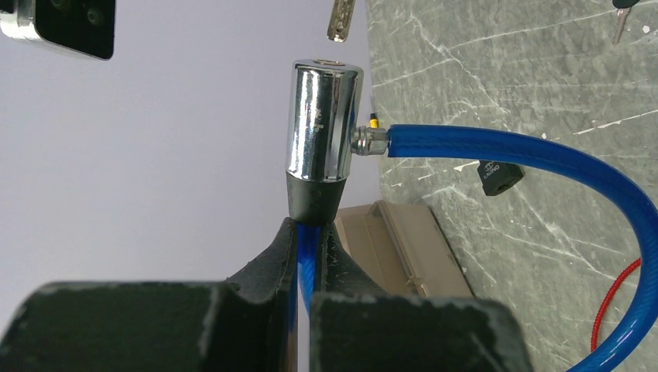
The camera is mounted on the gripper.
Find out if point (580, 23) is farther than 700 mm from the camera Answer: No.
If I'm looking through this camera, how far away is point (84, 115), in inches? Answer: Approximately 25.6 in.
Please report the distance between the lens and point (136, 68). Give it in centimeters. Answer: Approximately 69.4 cm.
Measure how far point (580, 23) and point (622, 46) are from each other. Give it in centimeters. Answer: Approximately 6.2 cm.
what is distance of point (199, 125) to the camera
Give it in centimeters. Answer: Approximately 72.5 cm.
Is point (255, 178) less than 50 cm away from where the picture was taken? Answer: No.
